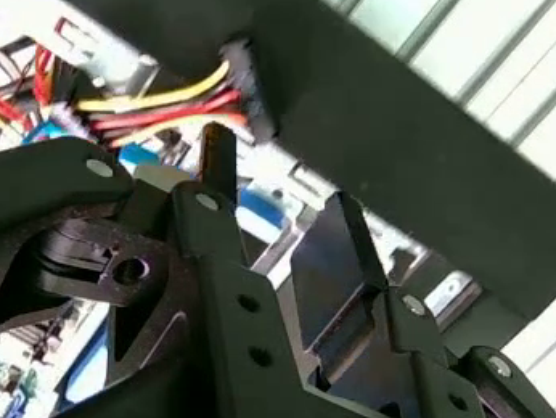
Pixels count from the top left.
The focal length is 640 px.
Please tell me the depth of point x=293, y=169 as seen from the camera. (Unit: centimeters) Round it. 17 centimeters or so.
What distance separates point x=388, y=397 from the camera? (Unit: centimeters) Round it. It's about 10 centimeters away.
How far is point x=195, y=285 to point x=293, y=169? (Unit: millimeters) My estimate is 86 millimeters.
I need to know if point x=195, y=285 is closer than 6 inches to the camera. yes
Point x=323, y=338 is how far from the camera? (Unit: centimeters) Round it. Around 13 centimeters.
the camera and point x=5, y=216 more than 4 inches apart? no
